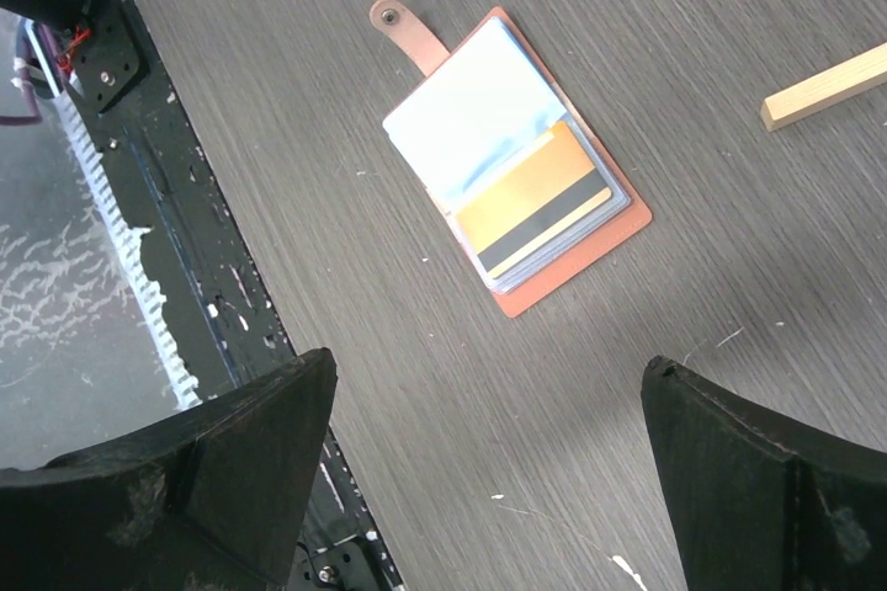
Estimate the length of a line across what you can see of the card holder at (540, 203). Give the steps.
Physical span ≈ 9.8 cm
Edge pixels: (420, 178), (555, 82)
Span in pixels = sqrt((555 - 420)^2 + (178 - 82)^2) = 166 px
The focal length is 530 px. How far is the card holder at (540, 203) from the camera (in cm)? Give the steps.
Depth = focal length * physical span / span in pixels = 530 * 9.8 / 166 = 31.3 cm
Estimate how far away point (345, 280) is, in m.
0.374
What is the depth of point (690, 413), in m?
0.113
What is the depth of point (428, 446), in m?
0.354
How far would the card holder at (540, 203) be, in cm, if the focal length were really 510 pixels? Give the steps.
Depth = focal length * physical span / span in pixels = 510 * 9.8 / 166 = 30.1 cm
